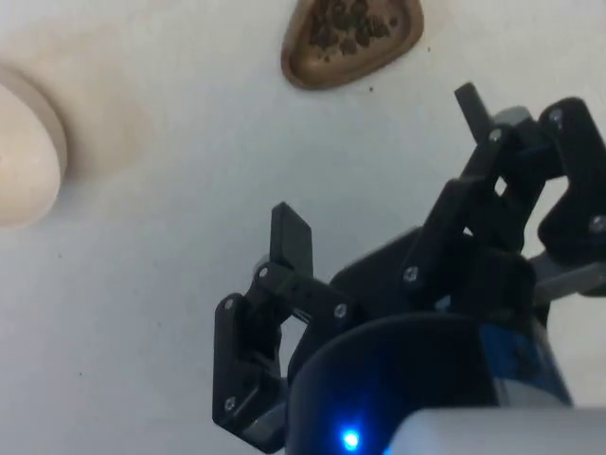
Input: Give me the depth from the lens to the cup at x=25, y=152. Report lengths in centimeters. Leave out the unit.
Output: 43.9
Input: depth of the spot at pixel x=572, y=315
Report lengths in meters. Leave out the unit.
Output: 0.500
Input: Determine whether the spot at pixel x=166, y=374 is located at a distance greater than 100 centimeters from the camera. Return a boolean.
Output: False
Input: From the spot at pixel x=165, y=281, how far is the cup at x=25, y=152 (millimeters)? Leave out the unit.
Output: 153
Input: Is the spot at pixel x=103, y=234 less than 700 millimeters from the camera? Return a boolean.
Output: True
